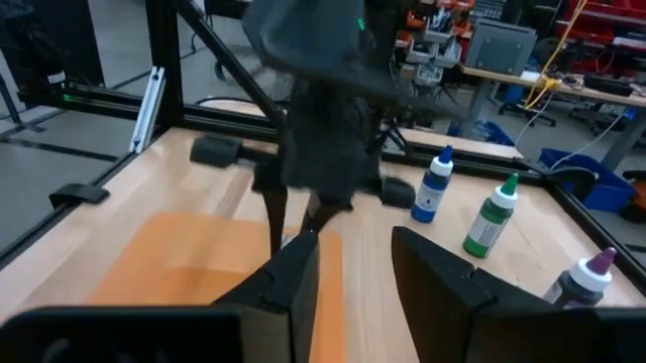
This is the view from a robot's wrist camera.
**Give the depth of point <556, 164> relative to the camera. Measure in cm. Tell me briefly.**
Estimated at 231 cm.

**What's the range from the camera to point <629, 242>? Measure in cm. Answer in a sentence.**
The camera is 193 cm from point <629, 242>.

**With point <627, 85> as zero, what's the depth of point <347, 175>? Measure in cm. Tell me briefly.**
Looks like -183 cm.

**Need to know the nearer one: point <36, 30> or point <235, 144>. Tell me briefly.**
Point <235, 144>, I think.

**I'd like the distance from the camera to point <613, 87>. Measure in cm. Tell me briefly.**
Close to 202 cm.

